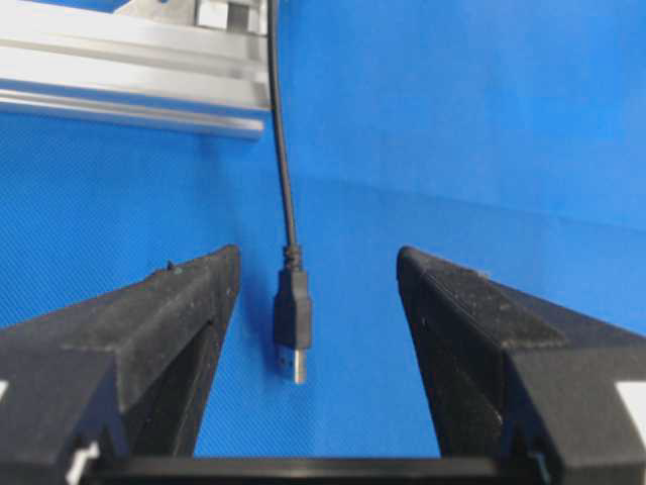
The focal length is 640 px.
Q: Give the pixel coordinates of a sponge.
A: Not in frame
Q: Find the depth of pixel (17, 354). I need it in centimetres. No need to be exact. Number only.
A: 8
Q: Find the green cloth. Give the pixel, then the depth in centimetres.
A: Not in view
Q: What's the depth of pixel (110, 225) in this frame, in centimetres? No need to be exact. Number only.
A: 23
